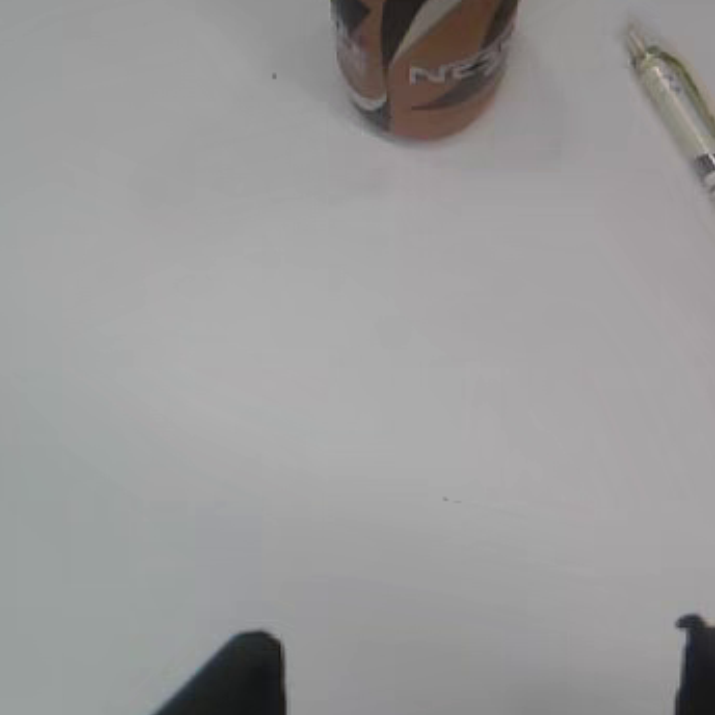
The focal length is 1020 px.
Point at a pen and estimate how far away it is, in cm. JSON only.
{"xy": [684, 109], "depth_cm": 36.5}
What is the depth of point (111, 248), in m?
0.357
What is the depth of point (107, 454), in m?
0.353
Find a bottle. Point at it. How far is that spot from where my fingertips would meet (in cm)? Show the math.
Where the fingertips would meet: pixel (483, 704), depth: about 12.0 cm
Bottle: pixel (422, 32), depth: about 28.4 cm
Forward = object depth - fingertip depth = 28.4 - 12.0 = 16.4 cm
Right of the fingertips: about -1.4 cm
Down from the fingertips: about -14.3 cm
Total distance = sqrt(forward^2 + right^2 + down^2) = sqrt(16.4^2 + (-1.4)^2 + (-14.3)^2) = 21.8 cm
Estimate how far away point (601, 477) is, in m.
0.364
